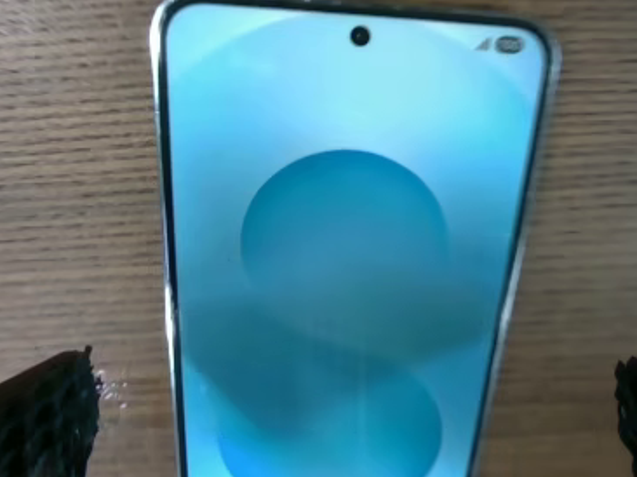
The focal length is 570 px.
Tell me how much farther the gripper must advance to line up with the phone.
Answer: 2.9 centimetres
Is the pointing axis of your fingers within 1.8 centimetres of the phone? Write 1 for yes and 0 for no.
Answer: 0
